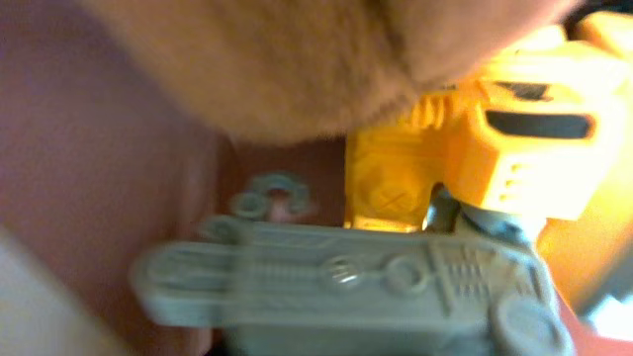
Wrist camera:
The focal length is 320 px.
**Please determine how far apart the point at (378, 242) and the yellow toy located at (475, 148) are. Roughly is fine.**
28 mm.

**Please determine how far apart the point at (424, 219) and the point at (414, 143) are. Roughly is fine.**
20 mm.

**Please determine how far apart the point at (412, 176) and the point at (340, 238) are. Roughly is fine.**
28 mm.

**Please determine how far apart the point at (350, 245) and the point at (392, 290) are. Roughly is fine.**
12 mm.

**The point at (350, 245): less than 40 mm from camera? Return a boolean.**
False

